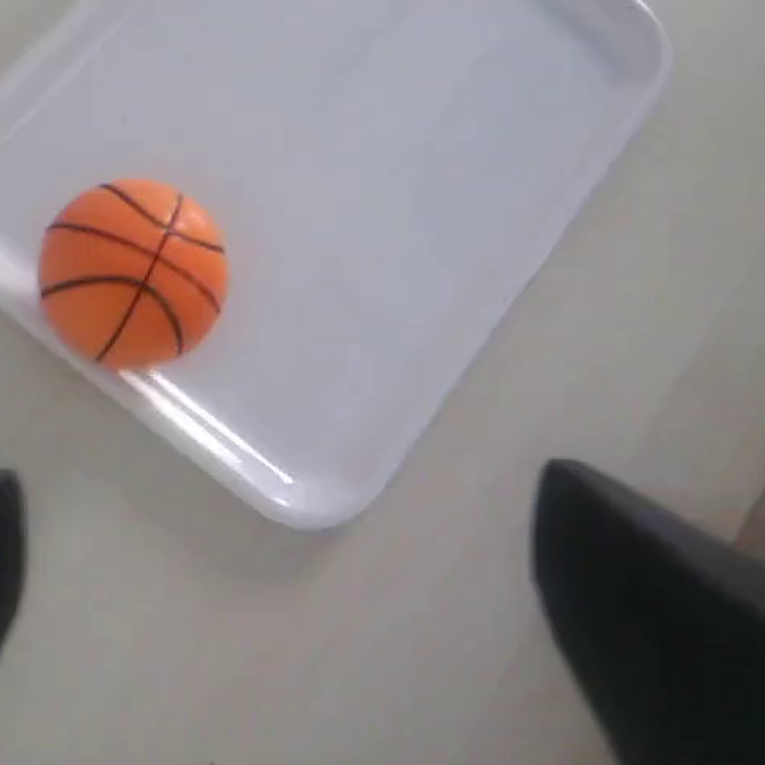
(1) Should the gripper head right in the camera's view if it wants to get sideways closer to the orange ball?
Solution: no
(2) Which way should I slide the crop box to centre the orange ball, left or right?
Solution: left
